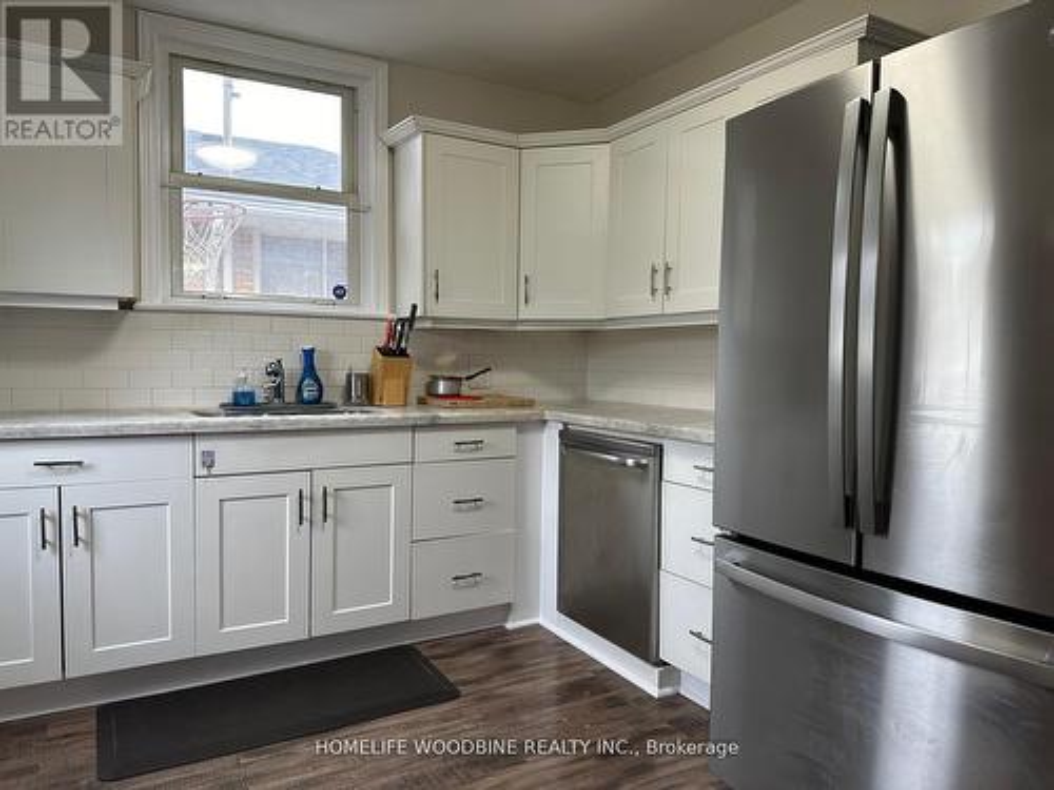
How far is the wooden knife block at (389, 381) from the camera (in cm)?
319.7
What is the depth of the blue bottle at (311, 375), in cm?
313.7
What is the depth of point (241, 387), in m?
3.017
